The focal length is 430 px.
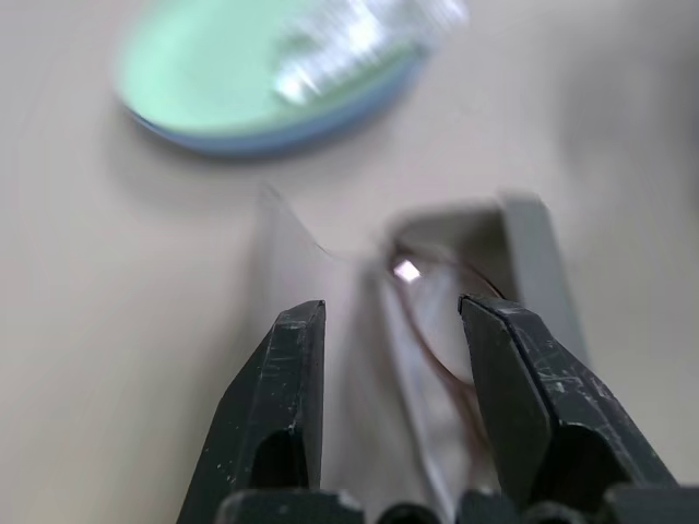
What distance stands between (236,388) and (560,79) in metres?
0.22

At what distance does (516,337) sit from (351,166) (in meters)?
0.15

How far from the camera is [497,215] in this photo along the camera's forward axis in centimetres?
15.4

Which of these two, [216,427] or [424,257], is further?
[424,257]

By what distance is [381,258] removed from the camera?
18.1 cm

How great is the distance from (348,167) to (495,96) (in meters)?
0.08

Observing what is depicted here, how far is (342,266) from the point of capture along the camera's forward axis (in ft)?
0.61

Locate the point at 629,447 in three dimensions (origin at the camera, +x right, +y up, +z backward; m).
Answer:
(0.041, -0.026, -0.061)

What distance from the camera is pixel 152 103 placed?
0.23 metres

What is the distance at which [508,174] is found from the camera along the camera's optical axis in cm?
19.2

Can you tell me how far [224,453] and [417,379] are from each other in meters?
0.10

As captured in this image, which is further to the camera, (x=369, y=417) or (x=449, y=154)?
(x=449, y=154)

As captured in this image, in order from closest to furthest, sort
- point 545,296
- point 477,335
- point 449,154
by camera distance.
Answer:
point 477,335 → point 545,296 → point 449,154

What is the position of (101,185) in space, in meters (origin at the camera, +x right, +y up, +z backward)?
(-0.139, 0.045, -0.237)

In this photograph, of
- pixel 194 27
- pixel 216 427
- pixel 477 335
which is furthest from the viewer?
pixel 194 27

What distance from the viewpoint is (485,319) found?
0.09 meters

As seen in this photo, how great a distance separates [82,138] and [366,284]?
0.21 meters

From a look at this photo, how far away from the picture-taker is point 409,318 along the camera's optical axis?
16.1cm

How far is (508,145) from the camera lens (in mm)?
199

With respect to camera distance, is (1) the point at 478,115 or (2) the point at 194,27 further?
(2) the point at 194,27

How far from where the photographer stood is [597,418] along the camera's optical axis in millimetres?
64

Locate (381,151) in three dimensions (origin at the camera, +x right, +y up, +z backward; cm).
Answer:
(1.6, 5.6, -21.0)

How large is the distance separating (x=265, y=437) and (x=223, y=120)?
0.638ft
